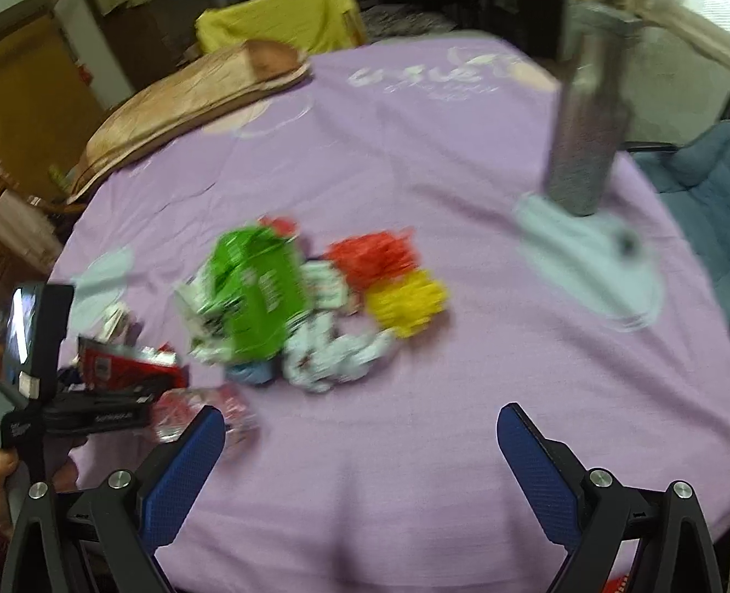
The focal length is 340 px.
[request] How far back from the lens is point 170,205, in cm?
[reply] From the lens, point 170,205 is about 42.1 centimetres away.
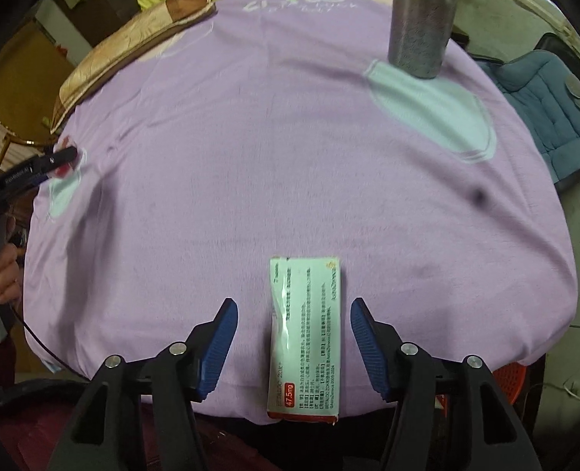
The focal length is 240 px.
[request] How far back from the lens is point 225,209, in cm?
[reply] From the lens, point 225,209 is about 19.2 centimetres away.
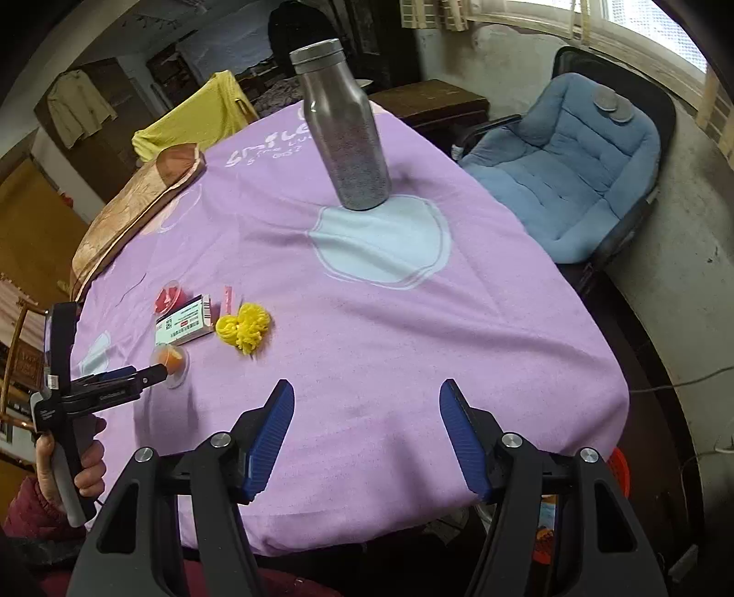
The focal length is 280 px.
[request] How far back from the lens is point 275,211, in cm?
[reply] From the lens, point 275,211 is about 37.2 centimetres away.
